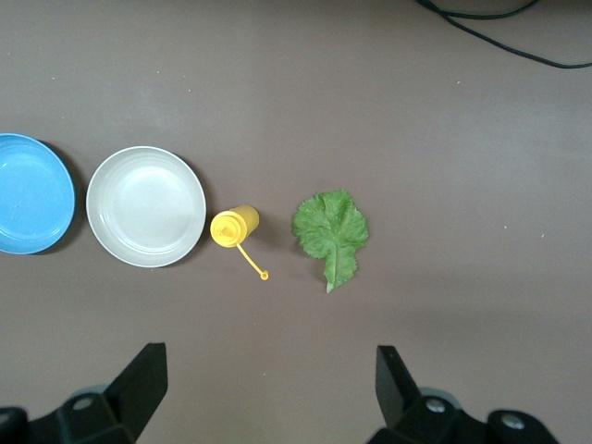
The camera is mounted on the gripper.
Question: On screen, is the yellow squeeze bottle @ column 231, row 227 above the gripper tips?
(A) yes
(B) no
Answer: A

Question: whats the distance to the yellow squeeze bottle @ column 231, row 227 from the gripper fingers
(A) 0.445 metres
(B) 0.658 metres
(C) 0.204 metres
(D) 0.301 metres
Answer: D

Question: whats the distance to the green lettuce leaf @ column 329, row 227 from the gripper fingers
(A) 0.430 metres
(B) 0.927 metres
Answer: A

